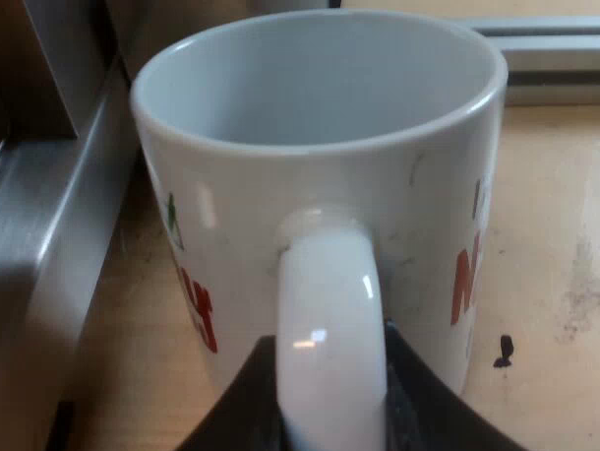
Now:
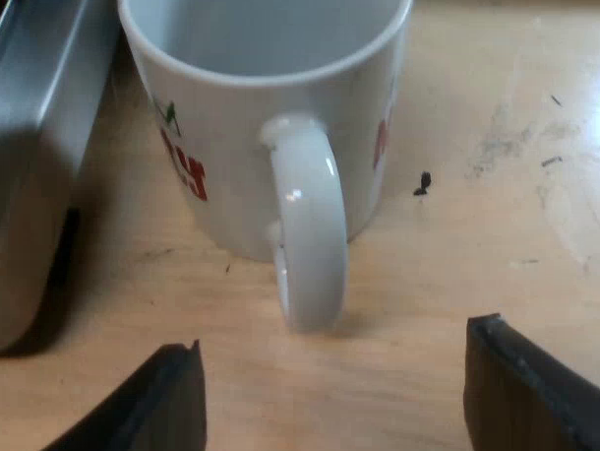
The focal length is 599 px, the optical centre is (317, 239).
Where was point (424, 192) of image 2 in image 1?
[507, 363]
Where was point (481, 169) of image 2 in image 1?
[574, 329]
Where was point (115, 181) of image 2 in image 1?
[118, 362]
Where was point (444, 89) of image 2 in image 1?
[509, 227]
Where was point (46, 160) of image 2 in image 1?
[27, 360]
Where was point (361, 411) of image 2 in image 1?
out of view
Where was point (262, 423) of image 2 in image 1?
out of view
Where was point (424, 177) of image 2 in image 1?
[504, 343]
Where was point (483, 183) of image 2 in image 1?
[580, 348]
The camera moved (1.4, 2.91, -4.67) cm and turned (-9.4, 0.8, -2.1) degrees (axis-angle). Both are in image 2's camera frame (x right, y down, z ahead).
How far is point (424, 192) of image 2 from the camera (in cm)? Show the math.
Match in image 1: (507, 363)
Lens distortion: small
With the camera's turn undone = (507, 363) rotated by (9.4, -0.8, 2.1) degrees = (491, 269)
Disparity in y = 269 - 192 = 77 px
Pixels from centre = 269 - 239 = 30 px
Depth = (focal length * move down - pixels from centre * move ahead) / disparity = (599 * 2.91 - 30 * (-4.67)) / 77 = (1743.09 - (-140.1)) / 77 = 1883.19 / 77 = 24.5 cm
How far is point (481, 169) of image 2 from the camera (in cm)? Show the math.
Match in image 1: (574, 329)
Lens distortion: small
With the camera's turn undone = (574, 329) rotated by (9.4, -0.8, 2.1) degrees = (559, 239)
Disparity in x = 559 - 481 = 78 px
Pixels from centre = 559 - 317 = 242 px
Depth = (focal length * move right - pixels from centre * move ahead) / disparity = (599 * 1.4 - 242 * (-4.67)) / 78 = (838.6 - (-1130.14)) / 78 = 1968.74 / 78 = 25.2 cm
